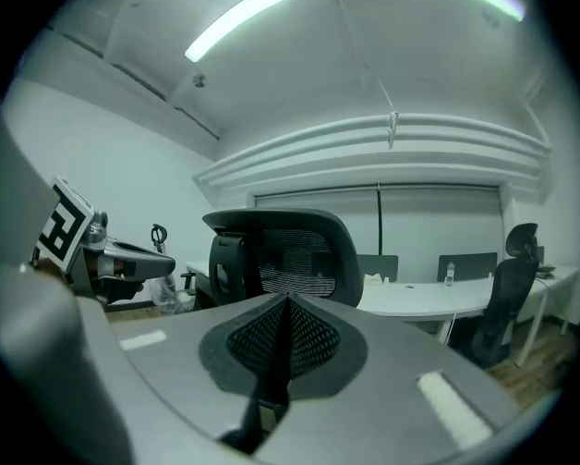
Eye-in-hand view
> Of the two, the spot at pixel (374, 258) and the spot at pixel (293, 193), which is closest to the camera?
The spot at pixel (374, 258).
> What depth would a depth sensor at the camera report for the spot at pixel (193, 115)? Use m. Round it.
1.8 m.
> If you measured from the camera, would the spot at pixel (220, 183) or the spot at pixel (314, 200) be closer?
The spot at pixel (314, 200).
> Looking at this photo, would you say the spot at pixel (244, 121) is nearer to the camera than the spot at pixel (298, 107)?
No.
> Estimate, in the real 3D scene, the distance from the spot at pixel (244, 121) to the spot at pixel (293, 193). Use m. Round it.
1.7 m.
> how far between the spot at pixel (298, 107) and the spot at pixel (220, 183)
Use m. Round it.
1.7 m.
